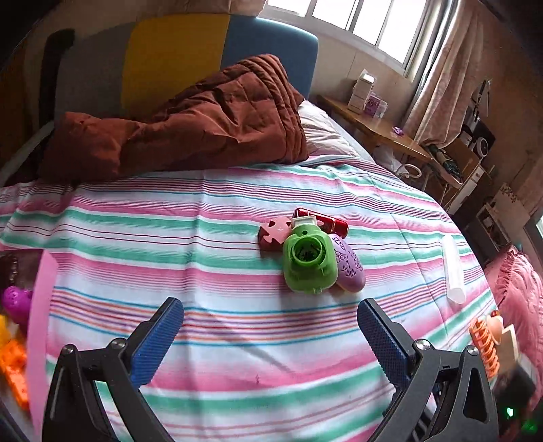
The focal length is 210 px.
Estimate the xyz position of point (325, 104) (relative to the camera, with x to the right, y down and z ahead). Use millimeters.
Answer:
(291, -691, 893)

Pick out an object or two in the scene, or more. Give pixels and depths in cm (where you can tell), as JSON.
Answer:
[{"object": "red tube", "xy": [322, 220], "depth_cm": 24.8}, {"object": "brown quilt", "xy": [190, 119], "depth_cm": 24.7}, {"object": "purple oval case", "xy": [350, 269], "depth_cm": 20.7}, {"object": "orange rack", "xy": [484, 343]}, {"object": "white tube", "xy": [453, 269]}, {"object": "pink tray", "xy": [39, 306]}]

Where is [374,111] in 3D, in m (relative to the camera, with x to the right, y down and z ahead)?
(0.600, -0.718, 0.916)

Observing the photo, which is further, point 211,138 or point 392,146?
point 392,146

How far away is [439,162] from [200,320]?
1703 millimetres

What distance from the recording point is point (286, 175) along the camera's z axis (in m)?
0.327

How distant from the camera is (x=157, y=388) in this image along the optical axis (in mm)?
113

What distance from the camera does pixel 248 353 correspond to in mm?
153

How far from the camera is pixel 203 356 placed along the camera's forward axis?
14.2 cm

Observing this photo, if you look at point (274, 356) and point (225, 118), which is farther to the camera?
point (225, 118)

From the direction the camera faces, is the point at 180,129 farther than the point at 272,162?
No

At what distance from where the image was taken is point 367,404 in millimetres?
134

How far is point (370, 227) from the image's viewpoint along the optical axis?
29.7 centimetres

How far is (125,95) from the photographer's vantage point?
495mm

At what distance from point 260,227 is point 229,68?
0.443 metres

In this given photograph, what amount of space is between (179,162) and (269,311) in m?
0.230

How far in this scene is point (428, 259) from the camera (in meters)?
0.291

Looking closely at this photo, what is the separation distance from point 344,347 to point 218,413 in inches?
5.14
